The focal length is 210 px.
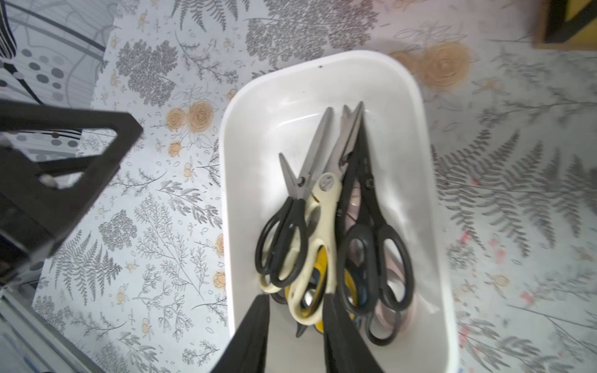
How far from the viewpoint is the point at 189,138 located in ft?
0.920

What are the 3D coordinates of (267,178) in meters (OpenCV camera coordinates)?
(-0.033, -0.008, 0.244)

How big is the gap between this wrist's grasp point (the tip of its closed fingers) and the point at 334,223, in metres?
0.101

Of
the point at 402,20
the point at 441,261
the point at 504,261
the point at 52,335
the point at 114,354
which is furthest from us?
the point at 52,335

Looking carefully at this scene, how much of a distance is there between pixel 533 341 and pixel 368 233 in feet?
0.506

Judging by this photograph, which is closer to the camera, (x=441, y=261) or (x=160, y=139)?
(x=441, y=261)

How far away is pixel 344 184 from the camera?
0.197 m

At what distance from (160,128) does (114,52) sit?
158 mm

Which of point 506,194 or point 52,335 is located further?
point 52,335

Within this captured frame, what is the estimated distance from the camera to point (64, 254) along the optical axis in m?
0.332

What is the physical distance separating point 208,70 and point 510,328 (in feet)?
1.325

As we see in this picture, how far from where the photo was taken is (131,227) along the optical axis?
0.298 metres

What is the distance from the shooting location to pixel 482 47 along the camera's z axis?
19.3 cm

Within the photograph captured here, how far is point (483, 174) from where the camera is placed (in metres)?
0.187

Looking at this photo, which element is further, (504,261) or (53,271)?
(53,271)

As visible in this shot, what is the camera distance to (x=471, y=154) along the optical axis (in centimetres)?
19.0

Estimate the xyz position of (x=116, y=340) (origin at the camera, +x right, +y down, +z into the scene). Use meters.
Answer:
(-0.252, 0.202, 0.293)

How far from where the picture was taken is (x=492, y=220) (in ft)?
0.600

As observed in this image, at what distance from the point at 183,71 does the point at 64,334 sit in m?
0.415

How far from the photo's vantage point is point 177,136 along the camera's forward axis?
286mm

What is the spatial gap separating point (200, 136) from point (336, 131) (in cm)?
17.8

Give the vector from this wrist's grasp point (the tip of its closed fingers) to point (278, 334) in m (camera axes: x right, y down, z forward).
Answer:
(-0.016, 0.076, 0.096)

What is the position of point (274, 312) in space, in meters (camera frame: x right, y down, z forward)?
(-0.021, 0.116, 0.206)

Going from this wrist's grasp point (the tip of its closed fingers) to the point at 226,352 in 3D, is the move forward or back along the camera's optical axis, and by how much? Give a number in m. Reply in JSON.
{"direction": "back", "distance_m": 0.033}

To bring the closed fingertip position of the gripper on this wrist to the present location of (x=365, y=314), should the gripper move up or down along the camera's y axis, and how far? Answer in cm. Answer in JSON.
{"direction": "down", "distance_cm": 4.5}

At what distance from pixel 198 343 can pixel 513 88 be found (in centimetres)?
41.4

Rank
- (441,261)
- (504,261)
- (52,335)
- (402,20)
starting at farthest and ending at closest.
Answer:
(52,335) > (402,20) > (504,261) > (441,261)
